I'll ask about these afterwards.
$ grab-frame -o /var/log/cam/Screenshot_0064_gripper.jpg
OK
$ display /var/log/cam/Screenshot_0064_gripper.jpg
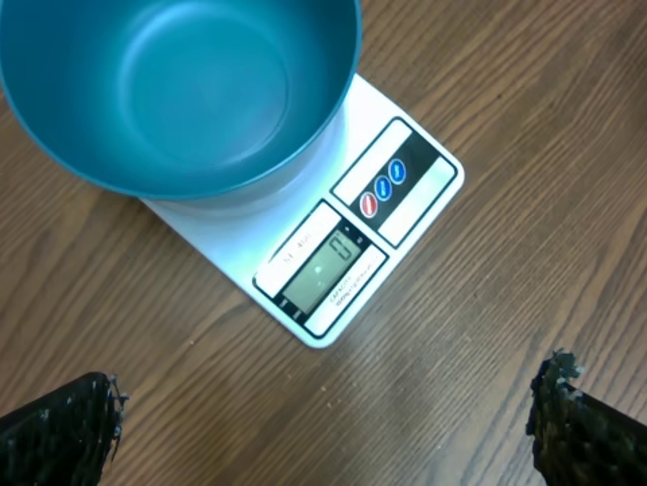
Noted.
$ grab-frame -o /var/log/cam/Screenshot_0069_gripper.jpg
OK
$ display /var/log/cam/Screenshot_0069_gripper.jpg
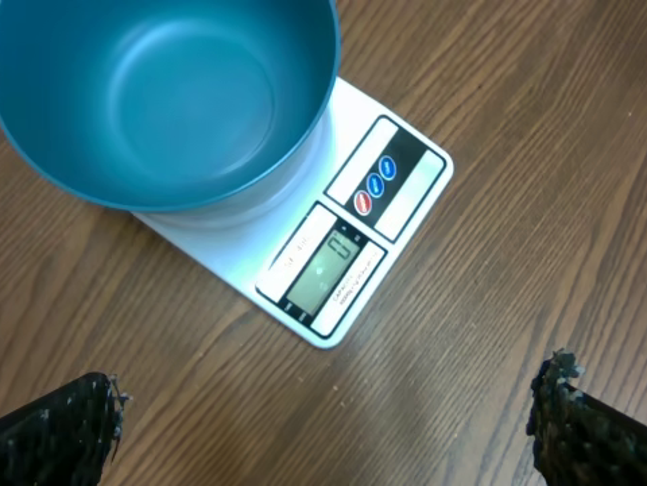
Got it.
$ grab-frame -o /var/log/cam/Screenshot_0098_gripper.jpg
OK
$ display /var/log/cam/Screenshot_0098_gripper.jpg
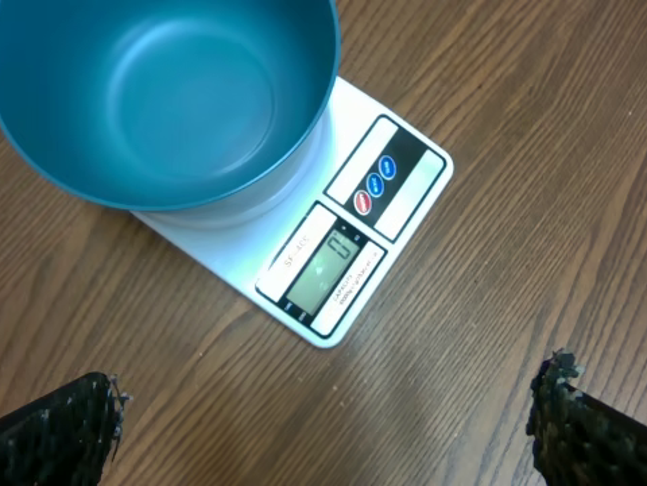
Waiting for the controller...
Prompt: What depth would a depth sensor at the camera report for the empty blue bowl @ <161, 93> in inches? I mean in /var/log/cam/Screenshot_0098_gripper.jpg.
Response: About 10.6 inches.

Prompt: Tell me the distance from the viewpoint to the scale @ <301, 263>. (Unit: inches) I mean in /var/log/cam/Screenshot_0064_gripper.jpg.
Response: About 10.5 inches.

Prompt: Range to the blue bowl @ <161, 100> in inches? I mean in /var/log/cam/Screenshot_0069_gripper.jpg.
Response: About 10.6 inches.

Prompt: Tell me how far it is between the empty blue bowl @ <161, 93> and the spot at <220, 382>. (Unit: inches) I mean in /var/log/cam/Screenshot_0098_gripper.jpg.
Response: About 7.2 inches.

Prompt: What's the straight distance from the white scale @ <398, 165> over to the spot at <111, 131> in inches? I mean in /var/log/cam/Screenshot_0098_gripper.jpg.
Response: About 7.0 inches.

